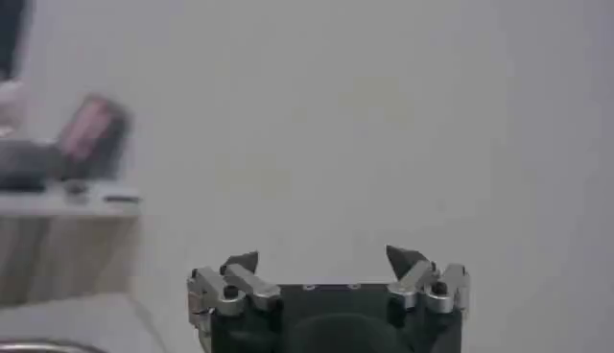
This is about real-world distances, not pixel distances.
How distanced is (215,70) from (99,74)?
1.874ft

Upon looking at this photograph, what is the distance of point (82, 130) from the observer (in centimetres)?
98.1

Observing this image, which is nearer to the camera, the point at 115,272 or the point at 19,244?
the point at 115,272

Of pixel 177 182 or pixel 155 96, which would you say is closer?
pixel 177 182

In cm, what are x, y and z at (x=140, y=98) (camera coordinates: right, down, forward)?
(-46.7, -22.8, 85.8)

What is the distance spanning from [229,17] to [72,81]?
72.9cm

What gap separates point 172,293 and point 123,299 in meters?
0.22

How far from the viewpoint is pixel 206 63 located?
0.69 metres

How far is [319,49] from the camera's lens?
1.685ft

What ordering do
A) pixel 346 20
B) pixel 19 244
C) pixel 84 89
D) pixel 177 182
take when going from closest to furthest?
pixel 346 20
pixel 177 182
pixel 84 89
pixel 19 244

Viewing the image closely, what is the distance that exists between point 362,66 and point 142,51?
71.0 centimetres

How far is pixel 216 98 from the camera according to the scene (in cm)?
65.9

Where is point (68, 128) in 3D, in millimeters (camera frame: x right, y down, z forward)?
(-799, -176, 1025)

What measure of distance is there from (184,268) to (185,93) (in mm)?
395

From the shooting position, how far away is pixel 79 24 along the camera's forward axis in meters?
1.04

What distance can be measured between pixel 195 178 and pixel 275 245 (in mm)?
273

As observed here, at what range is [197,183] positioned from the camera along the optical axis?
676mm

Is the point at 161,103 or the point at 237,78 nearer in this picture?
the point at 237,78

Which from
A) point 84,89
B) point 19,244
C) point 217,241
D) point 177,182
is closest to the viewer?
point 217,241

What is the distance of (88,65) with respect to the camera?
3.318 feet

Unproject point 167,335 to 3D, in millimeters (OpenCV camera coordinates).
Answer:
(-309, 335, 675)

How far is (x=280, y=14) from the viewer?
1.886 ft

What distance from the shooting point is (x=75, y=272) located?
947mm
